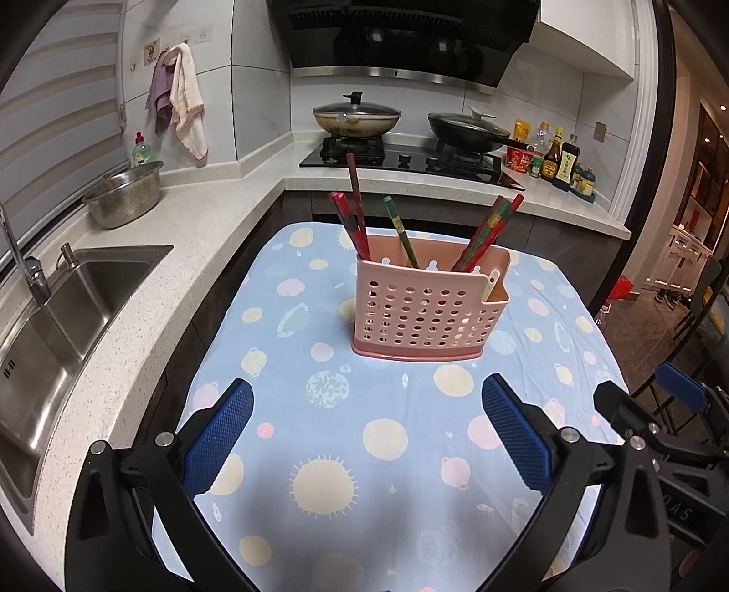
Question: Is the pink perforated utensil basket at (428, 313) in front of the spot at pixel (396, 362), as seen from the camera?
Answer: Yes

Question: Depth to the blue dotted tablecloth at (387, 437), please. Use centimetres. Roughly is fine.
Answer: 28 centimetres

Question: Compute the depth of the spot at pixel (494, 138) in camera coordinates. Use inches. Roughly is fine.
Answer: 30 inches

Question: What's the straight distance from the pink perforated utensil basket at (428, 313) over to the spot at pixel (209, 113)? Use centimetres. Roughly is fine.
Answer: 79 centimetres

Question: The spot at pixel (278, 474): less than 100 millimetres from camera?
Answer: No

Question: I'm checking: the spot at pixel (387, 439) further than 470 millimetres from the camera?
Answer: No

